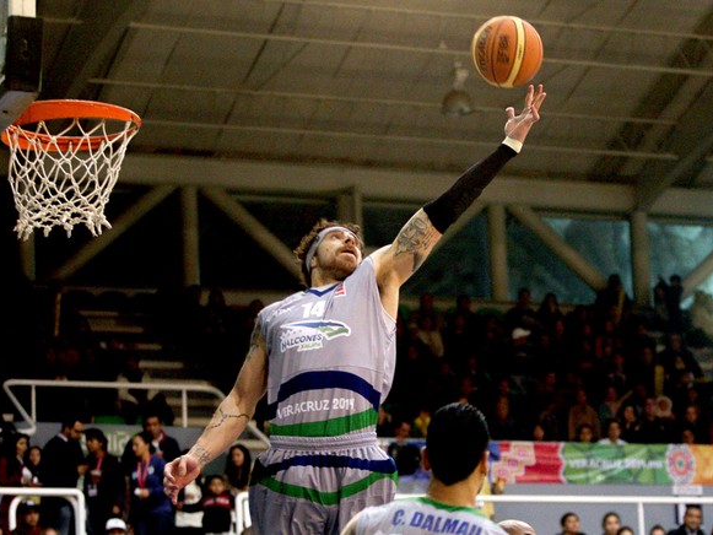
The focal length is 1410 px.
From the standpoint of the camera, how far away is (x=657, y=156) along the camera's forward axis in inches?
886

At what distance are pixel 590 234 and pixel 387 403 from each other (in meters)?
7.67

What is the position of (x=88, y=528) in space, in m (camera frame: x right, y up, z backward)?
(-2.47, -2.41, -13.04)

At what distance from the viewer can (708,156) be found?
24.0 meters

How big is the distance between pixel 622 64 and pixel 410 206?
4.44 metres

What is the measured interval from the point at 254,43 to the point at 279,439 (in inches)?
573

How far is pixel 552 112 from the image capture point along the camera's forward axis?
22209mm

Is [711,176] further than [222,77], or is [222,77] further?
[711,176]

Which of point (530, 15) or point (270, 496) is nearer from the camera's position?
point (270, 496)

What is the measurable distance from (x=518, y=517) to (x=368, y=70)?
8.30 metres

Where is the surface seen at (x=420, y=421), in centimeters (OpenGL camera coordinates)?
(77, -187, -1712)

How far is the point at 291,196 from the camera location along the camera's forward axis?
75.1ft

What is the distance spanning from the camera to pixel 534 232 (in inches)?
940

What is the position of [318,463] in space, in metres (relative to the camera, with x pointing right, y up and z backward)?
(-0.15, -0.77, -5.56)

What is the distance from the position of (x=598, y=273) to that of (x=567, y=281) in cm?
55

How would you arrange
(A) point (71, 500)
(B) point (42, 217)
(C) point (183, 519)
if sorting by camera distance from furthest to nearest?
(C) point (183, 519) → (A) point (71, 500) → (B) point (42, 217)

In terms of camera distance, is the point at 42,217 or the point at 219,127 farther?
the point at 219,127

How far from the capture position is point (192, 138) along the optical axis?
2177 cm

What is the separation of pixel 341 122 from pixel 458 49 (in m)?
2.59

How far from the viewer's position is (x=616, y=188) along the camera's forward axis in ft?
79.6

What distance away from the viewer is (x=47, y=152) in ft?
28.3

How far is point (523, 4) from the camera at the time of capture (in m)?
19.3

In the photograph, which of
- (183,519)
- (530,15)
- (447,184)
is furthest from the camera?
(447,184)
